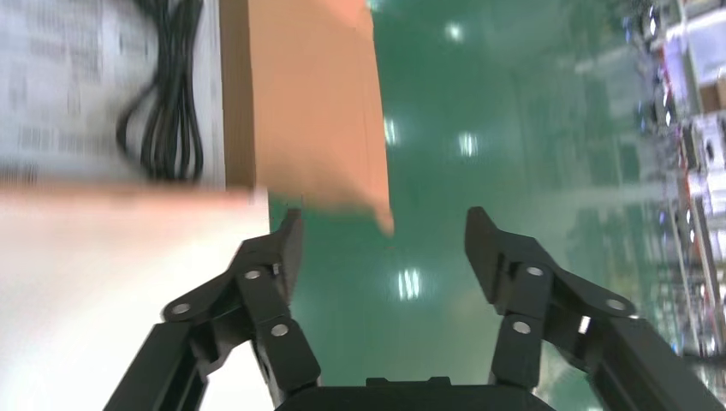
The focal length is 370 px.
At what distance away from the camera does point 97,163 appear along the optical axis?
254 millimetres

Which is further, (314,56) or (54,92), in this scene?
(314,56)

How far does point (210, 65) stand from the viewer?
309mm

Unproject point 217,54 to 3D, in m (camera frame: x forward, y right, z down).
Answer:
(0.316, -0.126, -0.132)

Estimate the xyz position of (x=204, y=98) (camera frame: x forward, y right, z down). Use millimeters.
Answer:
(302, -131, -91)

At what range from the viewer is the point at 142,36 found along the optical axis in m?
0.281

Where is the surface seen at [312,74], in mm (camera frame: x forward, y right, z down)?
(362, -51, -131)

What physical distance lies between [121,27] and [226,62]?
0.076m

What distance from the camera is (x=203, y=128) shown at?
30.0 centimetres

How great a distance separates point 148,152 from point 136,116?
0.028m

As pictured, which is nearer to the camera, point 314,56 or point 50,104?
point 50,104

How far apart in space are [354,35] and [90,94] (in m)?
0.263

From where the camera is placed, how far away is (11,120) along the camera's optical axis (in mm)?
226

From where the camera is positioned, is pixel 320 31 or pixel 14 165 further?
pixel 320 31

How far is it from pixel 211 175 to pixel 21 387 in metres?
0.176

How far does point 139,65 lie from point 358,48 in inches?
8.80

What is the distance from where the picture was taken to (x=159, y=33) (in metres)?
0.284

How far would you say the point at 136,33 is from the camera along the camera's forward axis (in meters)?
0.279

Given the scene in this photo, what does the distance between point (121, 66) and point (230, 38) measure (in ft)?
0.290

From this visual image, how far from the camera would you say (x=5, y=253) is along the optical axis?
22.9 cm

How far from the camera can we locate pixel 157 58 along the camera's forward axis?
11.23 inches
